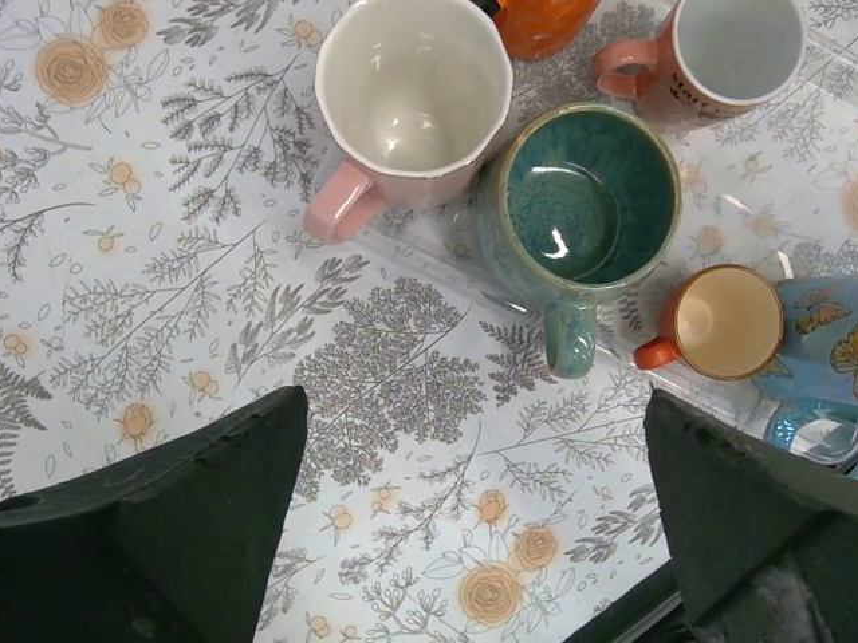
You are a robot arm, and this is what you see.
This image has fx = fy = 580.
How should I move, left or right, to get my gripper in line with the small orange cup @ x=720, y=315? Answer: right
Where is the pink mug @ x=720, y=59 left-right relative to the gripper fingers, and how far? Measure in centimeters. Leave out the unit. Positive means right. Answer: +12.6
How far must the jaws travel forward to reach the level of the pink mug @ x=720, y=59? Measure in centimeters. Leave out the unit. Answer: 21.4
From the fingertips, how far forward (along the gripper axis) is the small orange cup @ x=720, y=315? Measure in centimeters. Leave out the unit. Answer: 13.1
